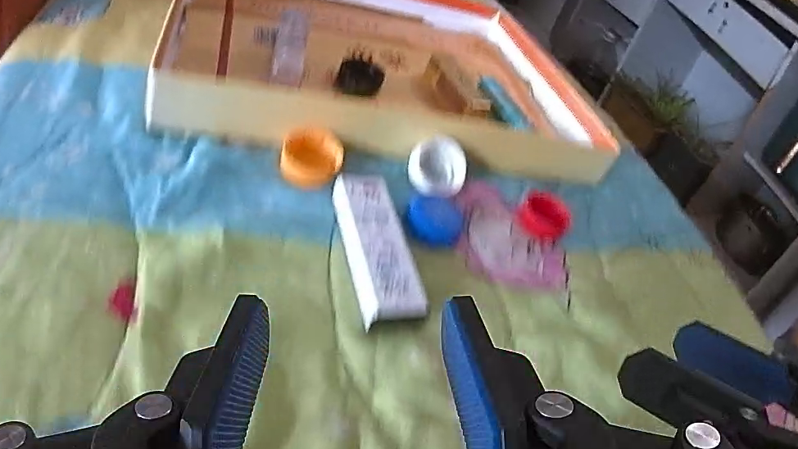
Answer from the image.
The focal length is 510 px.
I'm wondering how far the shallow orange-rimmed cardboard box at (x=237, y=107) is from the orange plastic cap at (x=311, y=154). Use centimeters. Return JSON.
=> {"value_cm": 4.5}
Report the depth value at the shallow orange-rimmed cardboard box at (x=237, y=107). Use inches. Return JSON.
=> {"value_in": 9.6}
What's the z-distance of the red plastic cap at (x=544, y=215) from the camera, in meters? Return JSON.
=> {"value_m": 0.283}
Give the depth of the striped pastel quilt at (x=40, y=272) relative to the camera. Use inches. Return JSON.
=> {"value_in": 6.4}
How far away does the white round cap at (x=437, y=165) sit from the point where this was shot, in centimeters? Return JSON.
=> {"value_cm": 27.8}
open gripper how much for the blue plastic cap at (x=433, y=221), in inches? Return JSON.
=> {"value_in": 1.2}
